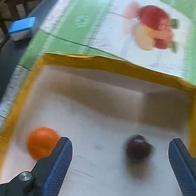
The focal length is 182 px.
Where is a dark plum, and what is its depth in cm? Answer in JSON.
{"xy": [137, 148], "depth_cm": 17.3}
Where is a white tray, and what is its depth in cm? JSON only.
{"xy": [98, 70], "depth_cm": 20.4}
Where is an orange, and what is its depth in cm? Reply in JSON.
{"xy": [42, 142], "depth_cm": 15.3}
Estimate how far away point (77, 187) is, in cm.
16.6
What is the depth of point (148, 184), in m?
0.177
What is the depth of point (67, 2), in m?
0.247
